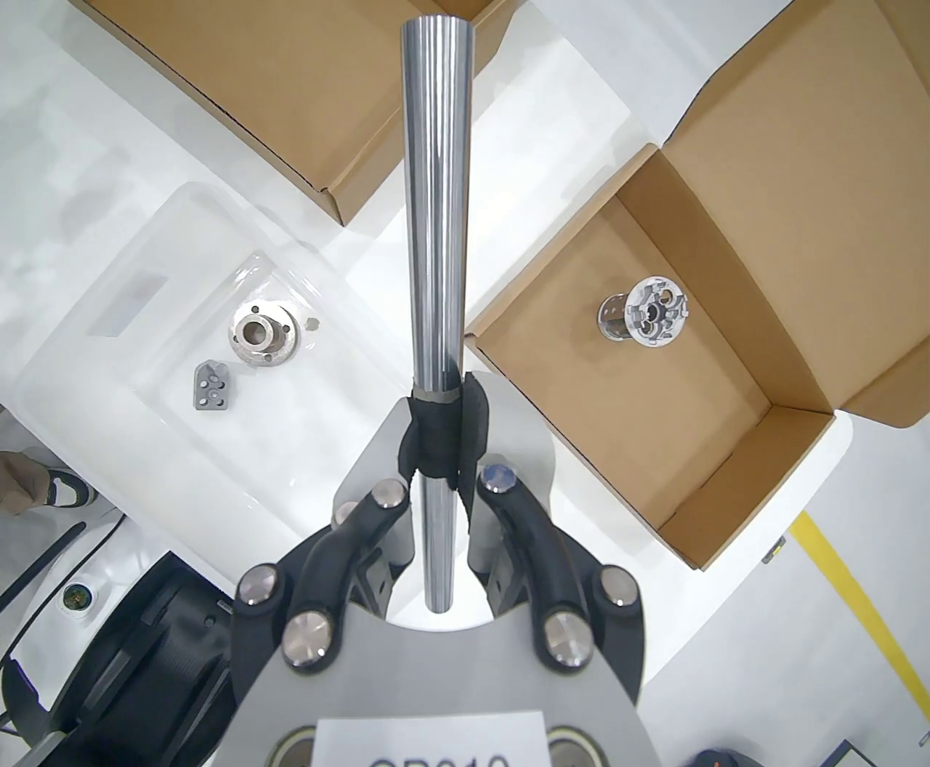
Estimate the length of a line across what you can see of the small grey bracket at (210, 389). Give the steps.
True span: about 4.3 cm
Endpoints: (210, 410), (212, 361)
Span in the image = sqrt((212 - 210)^2 + (410 - 361)^2) = 49 px
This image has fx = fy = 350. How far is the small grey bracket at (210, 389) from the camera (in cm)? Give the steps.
Distance from the camera = focal length * true span / span in the image = 350 * 4.3 / 49 = 30.7 cm
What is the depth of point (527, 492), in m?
0.083
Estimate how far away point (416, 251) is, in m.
0.097
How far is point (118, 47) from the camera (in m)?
0.255
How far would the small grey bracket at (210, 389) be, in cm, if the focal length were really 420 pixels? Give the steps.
Distance from the camera = focal length * true span / span in the image = 420 * 4.3 / 49 = 36.9 cm
